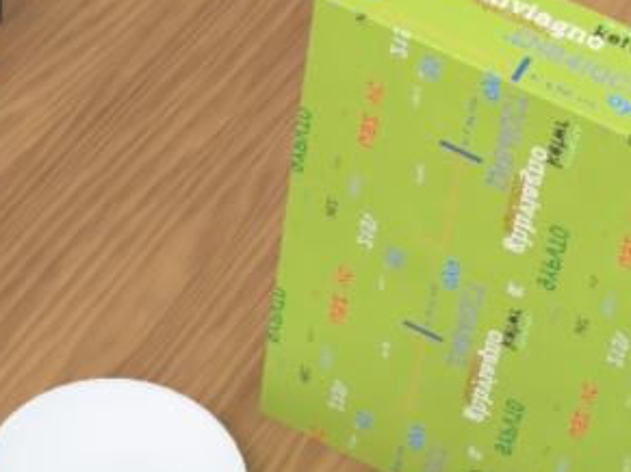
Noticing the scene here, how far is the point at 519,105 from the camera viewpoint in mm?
1086

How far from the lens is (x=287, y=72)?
1465mm

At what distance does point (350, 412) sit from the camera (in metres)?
1.283

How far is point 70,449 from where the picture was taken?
4.227 feet

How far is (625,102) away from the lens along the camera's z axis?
1078 mm

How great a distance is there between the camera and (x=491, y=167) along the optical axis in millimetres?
1119
